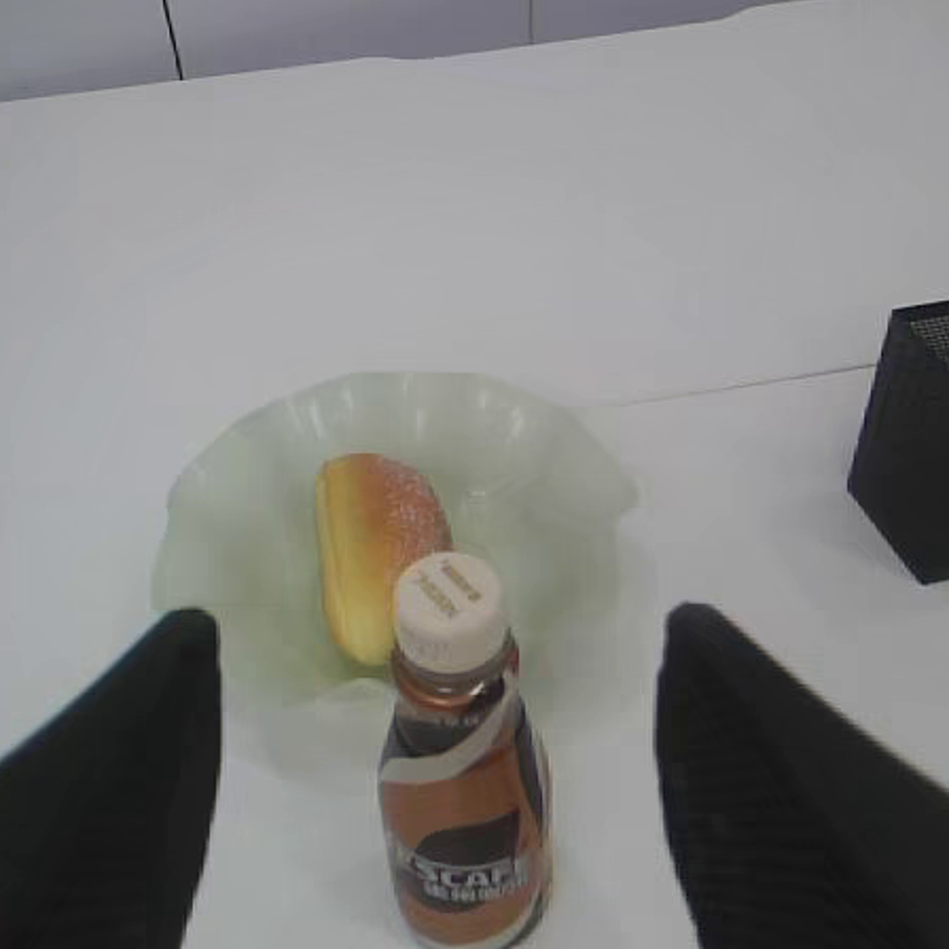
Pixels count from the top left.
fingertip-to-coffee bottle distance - 20 cm.
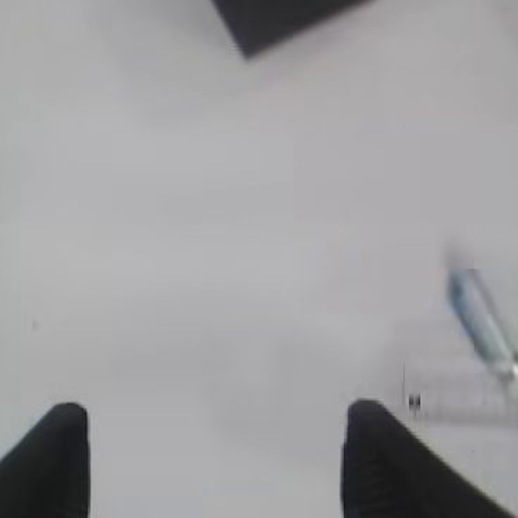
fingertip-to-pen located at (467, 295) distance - 22 cm.
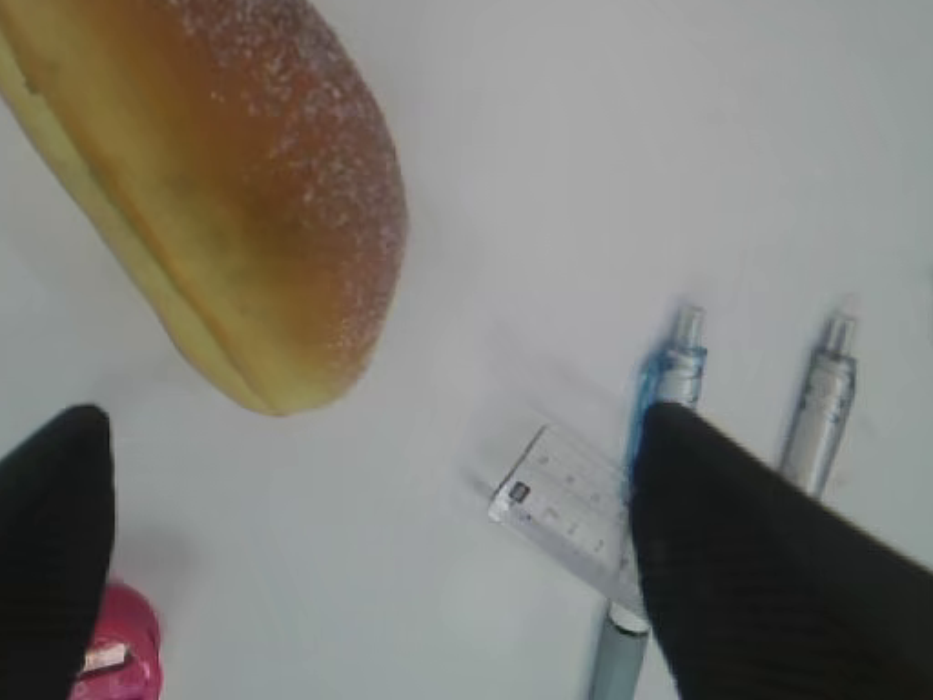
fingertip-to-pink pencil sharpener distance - 13 cm.
